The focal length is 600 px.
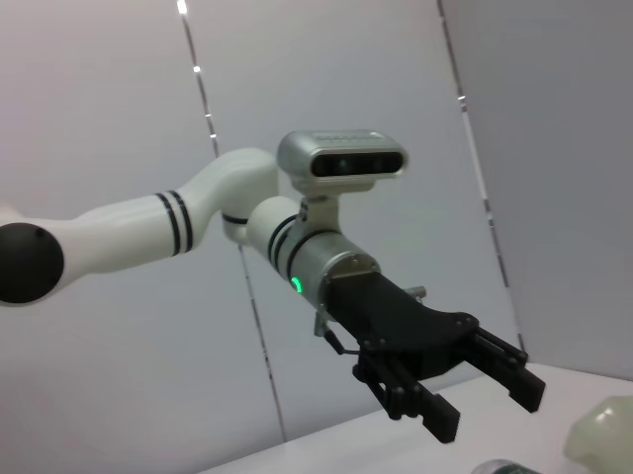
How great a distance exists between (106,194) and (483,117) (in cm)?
57.3

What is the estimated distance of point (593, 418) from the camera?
21.58 inches

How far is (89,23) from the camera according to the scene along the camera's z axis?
0.848 metres

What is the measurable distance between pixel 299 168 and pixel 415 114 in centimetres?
54.5

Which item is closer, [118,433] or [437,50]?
[118,433]

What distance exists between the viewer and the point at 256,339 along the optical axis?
0.891m

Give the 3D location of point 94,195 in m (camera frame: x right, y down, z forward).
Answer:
(-0.319, -0.060, 0.843)

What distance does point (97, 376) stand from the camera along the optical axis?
0.835 meters

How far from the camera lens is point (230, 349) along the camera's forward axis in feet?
2.892

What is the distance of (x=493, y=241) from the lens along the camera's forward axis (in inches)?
38.67

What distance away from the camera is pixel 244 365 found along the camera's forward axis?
34.86 inches

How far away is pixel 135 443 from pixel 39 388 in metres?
0.151

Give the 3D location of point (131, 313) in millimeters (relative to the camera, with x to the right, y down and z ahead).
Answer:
(-271, 107, 849)

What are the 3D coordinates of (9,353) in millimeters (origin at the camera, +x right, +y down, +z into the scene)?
(-419, 154, 808)

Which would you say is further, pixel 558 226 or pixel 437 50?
pixel 437 50

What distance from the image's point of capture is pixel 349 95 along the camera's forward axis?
3.056 feet

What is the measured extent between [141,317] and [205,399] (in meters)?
0.150

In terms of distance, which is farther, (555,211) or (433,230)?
(433,230)

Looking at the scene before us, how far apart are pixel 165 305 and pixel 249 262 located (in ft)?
0.442

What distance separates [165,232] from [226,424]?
45.3cm

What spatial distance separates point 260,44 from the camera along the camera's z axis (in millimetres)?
900
